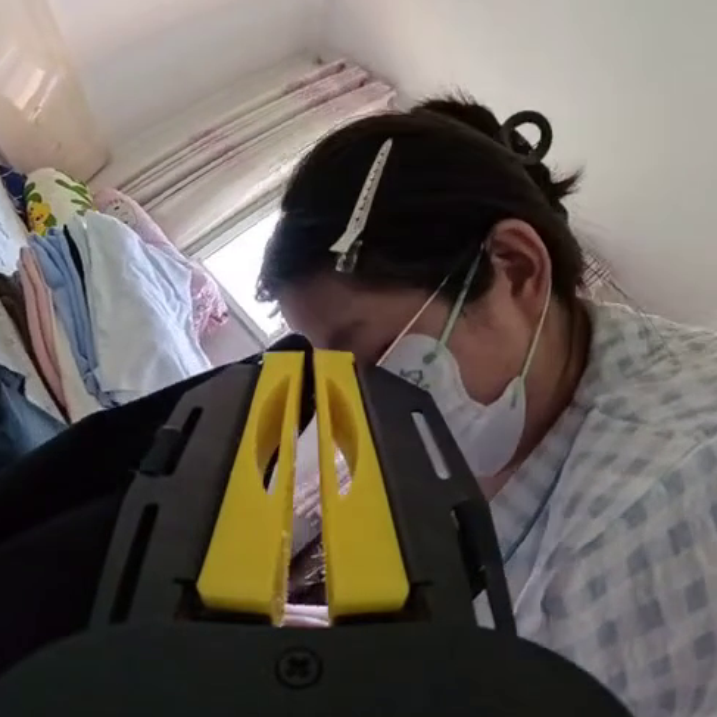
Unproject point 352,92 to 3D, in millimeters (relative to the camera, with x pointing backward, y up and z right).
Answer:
(-2454, 1797, -2)

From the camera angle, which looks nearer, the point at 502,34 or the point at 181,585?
the point at 181,585

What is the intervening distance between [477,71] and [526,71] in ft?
1.069

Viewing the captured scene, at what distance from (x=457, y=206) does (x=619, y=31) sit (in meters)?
2.210

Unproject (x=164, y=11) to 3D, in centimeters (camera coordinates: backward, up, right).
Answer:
(-158.4, 189.0, -100.2)

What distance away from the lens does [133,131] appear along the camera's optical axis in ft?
6.926

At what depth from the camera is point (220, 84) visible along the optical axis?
2315 millimetres

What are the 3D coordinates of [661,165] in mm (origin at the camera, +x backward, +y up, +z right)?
(-1711, 975, 1624)

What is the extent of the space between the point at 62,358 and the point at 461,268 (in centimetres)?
57.6

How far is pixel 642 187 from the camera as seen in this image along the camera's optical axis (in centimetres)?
187.9

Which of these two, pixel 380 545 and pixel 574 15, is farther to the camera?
pixel 574 15

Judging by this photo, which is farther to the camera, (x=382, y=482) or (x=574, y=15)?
(x=574, y=15)

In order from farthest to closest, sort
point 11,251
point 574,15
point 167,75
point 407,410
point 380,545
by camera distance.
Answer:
1. point 167,75
2. point 574,15
3. point 11,251
4. point 407,410
5. point 380,545

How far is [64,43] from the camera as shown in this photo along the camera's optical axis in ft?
4.288

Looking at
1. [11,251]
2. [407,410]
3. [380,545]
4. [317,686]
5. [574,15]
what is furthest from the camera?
[574,15]

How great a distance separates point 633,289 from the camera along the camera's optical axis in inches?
93.28

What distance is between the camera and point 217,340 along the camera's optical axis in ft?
6.303

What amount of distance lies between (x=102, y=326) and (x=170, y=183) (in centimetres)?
185.7

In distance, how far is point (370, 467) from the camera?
85mm

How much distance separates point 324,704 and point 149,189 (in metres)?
2.459

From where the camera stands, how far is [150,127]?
218.5cm

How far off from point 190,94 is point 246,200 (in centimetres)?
90.6

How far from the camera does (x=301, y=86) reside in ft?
7.863
